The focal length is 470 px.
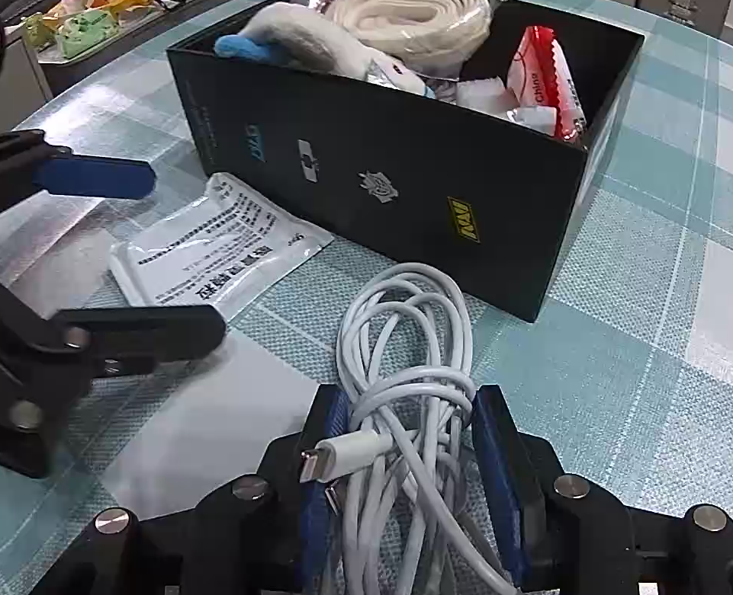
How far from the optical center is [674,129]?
0.234 metres

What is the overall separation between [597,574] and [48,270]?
9.89 inches

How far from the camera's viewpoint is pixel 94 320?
0.363 ft

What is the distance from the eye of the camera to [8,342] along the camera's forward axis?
3.63 inches

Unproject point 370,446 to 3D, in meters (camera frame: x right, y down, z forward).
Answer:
(0.001, 0.034, 0.102)

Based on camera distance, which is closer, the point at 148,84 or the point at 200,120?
the point at 200,120

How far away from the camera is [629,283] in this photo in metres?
0.166

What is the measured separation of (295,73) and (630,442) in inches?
6.39

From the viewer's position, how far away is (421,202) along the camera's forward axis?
0.149 metres

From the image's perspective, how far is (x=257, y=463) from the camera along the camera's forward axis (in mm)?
137

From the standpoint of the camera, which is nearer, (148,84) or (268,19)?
(268,19)

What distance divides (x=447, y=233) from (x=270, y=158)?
8.1 cm

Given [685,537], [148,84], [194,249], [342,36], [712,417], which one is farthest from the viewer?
[148,84]

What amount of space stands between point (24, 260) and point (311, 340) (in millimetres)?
180

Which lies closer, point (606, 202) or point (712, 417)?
point (712, 417)

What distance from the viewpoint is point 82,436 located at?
145mm

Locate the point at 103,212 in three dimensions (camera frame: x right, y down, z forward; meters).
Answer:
(-0.143, -0.044, 0.221)

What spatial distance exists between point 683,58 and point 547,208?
35.1 centimetres

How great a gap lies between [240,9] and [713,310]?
498 mm

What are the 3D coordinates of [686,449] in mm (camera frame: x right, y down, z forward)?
(104, 52, 123)

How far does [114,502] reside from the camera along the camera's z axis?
130 millimetres

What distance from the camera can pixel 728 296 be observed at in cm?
15.6

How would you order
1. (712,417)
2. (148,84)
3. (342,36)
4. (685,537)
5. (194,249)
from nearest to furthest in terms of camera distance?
(685,537), (712,417), (342,36), (194,249), (148,84)
